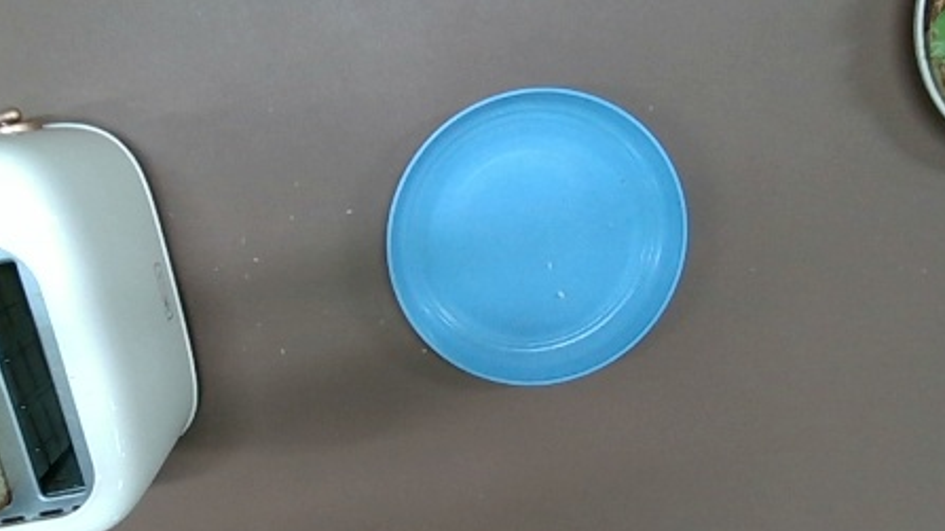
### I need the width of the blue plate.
Roughly 19.7 cm.

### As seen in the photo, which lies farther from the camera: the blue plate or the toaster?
The blue plate.

